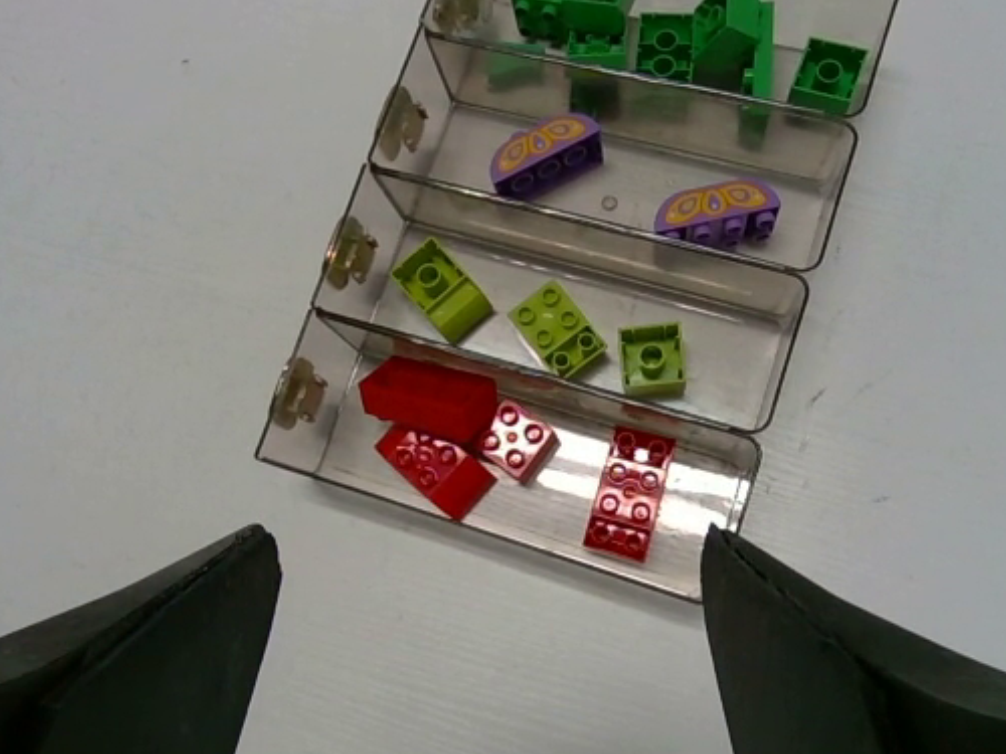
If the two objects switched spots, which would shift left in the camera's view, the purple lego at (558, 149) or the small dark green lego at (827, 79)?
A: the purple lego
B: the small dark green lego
B
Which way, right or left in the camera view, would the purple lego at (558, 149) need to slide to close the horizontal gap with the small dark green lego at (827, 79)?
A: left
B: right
B
